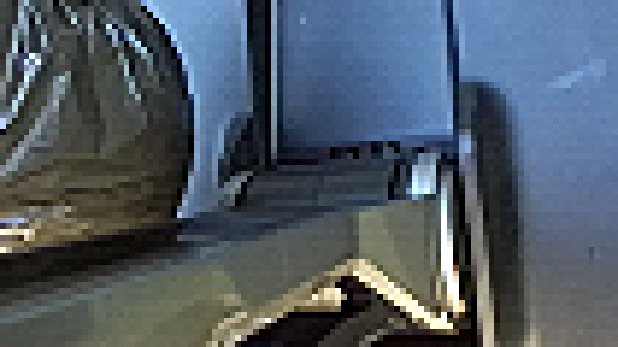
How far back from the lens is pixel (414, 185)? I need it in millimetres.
373 millimetres.
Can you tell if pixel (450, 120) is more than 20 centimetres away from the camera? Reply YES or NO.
YES.
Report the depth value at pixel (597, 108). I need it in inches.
14.6 inches.
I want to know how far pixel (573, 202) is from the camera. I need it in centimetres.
37.8 centimetres.
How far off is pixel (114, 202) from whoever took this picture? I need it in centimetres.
30.1 centimetres.
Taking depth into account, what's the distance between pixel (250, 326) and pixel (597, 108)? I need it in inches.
12.1 inches.
